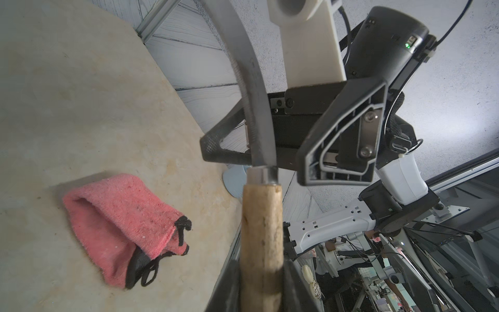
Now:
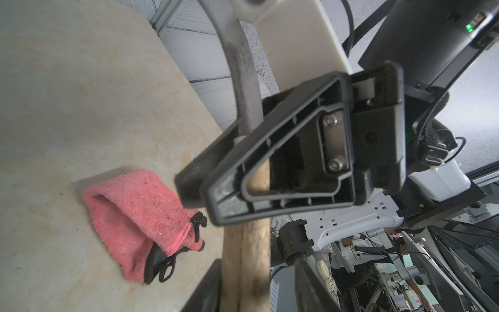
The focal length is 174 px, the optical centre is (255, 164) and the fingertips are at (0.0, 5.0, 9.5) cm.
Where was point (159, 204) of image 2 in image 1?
[143, 208]
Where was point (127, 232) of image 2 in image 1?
[109, 237]
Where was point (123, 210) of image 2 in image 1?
[106, 213]
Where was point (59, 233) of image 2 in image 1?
[35, 237]
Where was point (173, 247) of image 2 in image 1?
[156, 250]
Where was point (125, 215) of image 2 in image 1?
[107, 218]
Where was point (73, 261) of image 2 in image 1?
[50, 266]
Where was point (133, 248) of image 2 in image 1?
[114, 252]
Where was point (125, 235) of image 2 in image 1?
[106, 240]
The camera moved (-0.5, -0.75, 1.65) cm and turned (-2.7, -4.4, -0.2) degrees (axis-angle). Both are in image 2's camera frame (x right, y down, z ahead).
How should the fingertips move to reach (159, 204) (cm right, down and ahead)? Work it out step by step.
In image 1: (143, 208)
Lens distortion: small
With the camera's turn undone = (143, 208) rotated by (2.7, 4.4, 0.2) degrees = (162, 197)
Shift in y = 197 - 204 = -7 px, too small to triangulate
Depth: about 26.1 cm
Right of the camera: about -14.3 cm
Down from the camera: about 5.6 cm
From the fingertips = (right, down, depth) - fingertips = (-14.3, 5.6, 26.1) - (0.0, 5.0, 9.5) = (-14.3, 0.6, 16.6) cm
Would closing now pinch that exact spot? no
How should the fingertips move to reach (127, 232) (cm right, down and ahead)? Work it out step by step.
In image 1: (109, 237)
Lens distortion: small
With the camera's turn undone = (109, 237) rotated by (2.7, 4.4, 0.2) degrees = (132, 223)
Shift in y = 223 - 232 = -9 px, too small to triangulate
Depth: about 23.8 cm
Right of the camera: about -17.5 cm
Down from the camera: about 8.7 cm
From the fingertips = (right, down, depth) - fingertips = (-17.5, 8.7, 23.8) - (0.0, 5.0, 9.5) = (-17.5, 3.7, 14.3) cm
Would closing now pinch that exact spot? no
